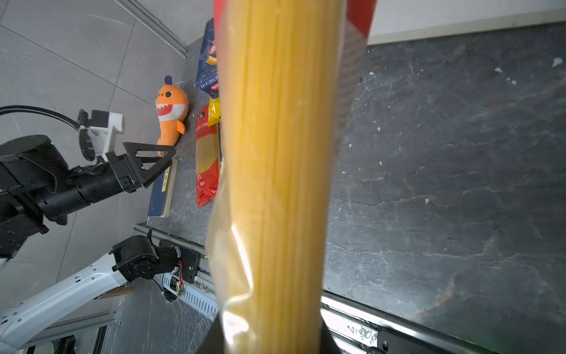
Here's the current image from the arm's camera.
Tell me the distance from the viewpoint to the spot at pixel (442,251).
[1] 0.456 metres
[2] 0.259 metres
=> 2
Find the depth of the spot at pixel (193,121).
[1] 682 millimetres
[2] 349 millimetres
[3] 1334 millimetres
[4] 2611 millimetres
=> 1
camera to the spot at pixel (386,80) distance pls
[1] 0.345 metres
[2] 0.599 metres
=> 1
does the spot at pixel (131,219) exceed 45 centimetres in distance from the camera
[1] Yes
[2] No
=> 1
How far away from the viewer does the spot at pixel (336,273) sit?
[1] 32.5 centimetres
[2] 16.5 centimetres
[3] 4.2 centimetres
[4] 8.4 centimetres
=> 1
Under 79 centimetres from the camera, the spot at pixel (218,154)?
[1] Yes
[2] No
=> 1
